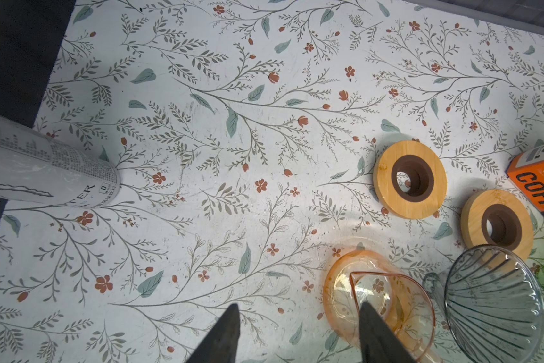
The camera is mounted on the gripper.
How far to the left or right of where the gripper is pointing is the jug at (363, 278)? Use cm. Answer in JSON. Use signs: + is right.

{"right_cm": 8.8}

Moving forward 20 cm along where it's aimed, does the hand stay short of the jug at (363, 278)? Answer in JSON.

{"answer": false}

